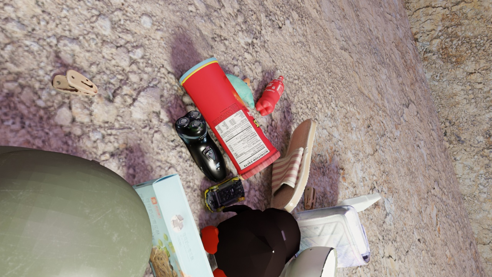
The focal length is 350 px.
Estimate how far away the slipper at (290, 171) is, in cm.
78.6
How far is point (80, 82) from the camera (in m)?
0.48
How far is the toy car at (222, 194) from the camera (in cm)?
65.8
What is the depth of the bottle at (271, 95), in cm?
84.6
